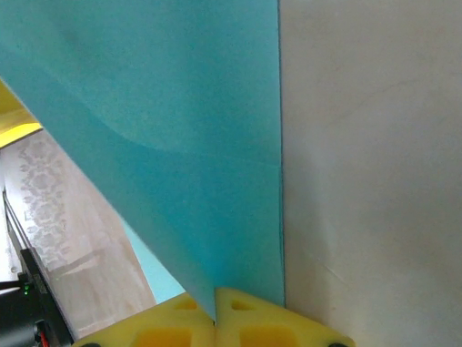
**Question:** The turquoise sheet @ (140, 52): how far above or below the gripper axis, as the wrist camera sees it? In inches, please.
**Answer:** up by 2.5

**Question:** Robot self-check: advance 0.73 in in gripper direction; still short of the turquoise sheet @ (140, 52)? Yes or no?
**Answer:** no

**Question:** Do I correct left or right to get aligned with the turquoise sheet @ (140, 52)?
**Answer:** left

